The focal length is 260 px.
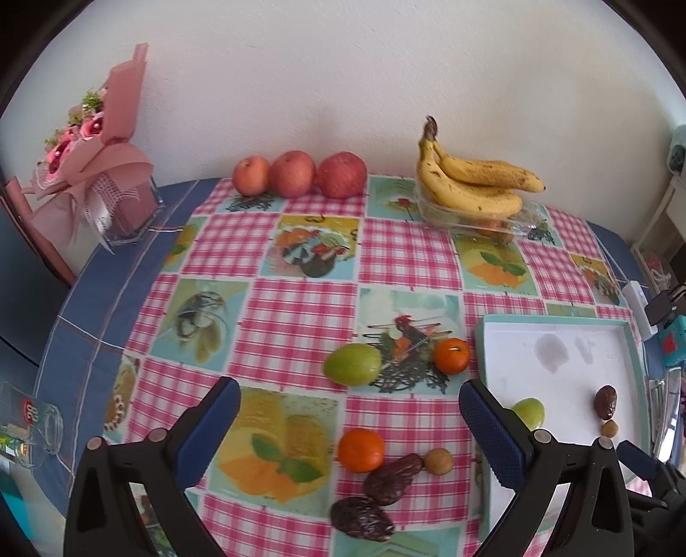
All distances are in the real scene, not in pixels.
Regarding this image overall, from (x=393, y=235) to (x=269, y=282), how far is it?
0.168 meters

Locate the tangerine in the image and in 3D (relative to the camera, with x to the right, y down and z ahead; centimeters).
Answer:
(360, 450), at (1.0, 11.2, 17.6)

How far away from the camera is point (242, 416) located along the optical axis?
0.706 feet

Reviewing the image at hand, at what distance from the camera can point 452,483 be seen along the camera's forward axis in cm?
17.9

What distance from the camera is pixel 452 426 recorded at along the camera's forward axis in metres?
0.208

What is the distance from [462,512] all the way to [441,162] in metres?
0.398

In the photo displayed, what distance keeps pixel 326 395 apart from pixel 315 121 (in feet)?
1.324

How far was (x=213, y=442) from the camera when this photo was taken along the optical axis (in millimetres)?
76

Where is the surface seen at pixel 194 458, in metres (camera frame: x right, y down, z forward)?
(-0.048, 0.049, 0.062)

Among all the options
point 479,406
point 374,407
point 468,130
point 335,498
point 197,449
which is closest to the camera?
point 197,449

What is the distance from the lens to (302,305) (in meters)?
0.279

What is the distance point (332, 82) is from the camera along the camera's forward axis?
297 mm

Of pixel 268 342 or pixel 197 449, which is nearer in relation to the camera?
pixel 197 449

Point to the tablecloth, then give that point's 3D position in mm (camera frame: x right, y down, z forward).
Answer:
(299,317), at (-50, 16, 273)

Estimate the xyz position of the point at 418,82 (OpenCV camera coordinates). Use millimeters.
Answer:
(105, -328, 281)

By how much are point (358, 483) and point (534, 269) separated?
0.342 m

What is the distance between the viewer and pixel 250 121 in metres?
0.355

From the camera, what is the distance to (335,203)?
0.381m

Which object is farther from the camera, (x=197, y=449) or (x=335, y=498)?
(x=335, y=498)
